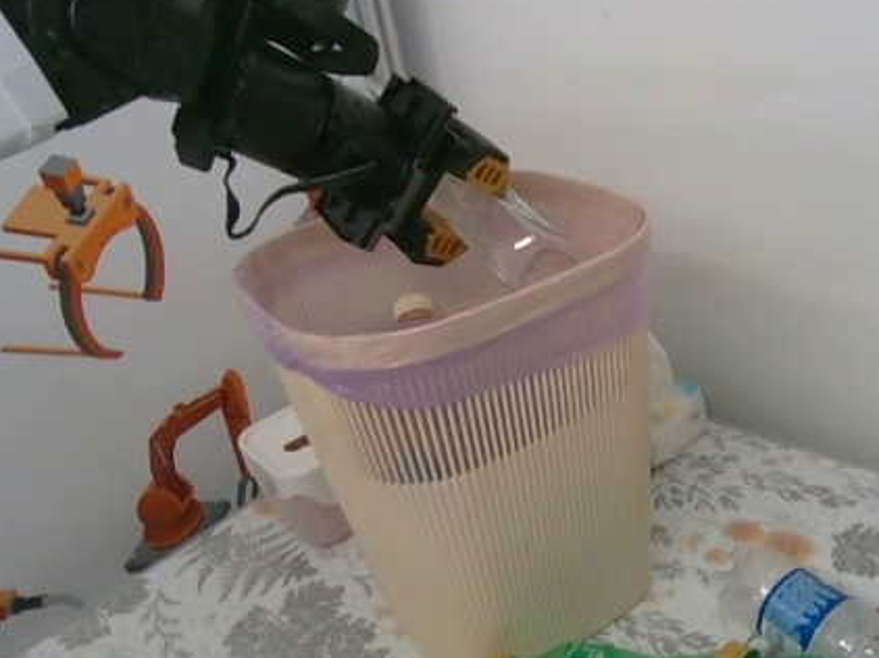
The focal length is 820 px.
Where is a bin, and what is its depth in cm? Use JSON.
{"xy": [490, 461], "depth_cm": 48.8}
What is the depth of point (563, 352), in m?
0.478
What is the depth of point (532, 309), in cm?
44.8
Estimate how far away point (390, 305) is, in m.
0.648
